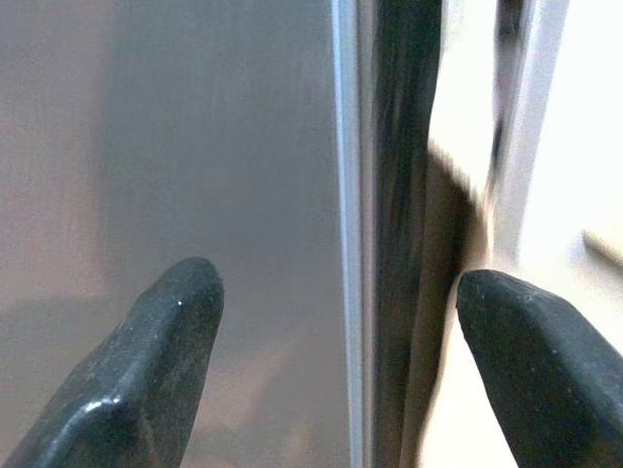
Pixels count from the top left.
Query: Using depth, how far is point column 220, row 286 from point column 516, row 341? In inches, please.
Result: 2.5 inches
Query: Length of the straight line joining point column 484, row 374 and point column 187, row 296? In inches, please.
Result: 2.5 inches
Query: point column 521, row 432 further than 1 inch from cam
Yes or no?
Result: yes
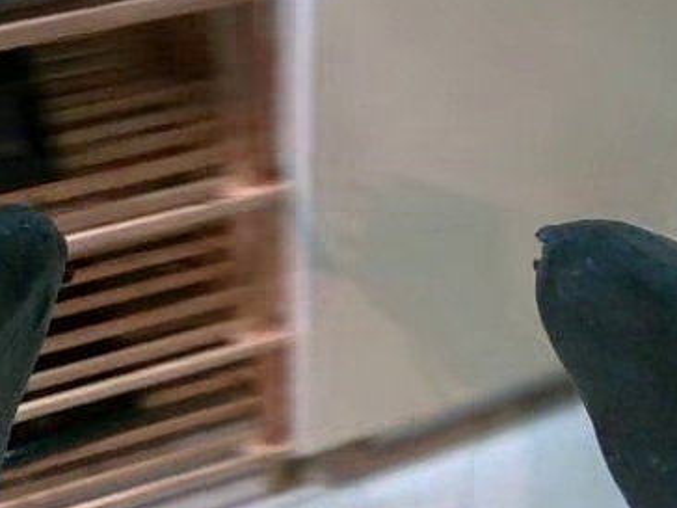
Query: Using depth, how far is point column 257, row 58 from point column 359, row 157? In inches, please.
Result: 5.4 inches
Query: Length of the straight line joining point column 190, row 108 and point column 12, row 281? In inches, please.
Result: 24.2 inches
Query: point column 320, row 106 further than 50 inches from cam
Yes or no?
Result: no
